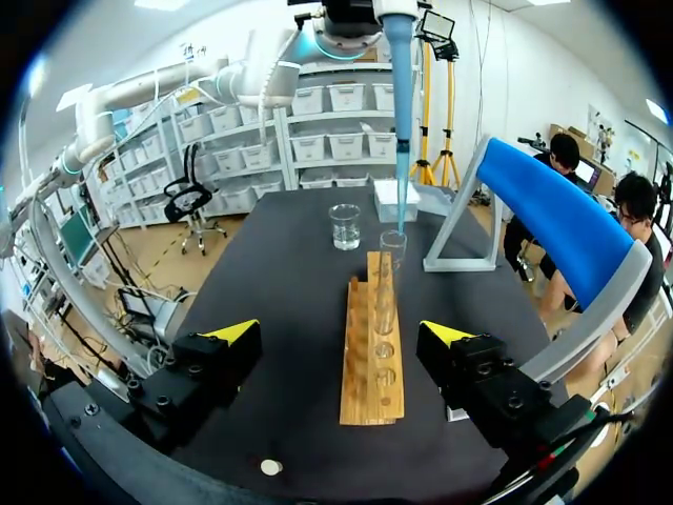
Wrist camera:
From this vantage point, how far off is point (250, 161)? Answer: About 177.8 centimetres
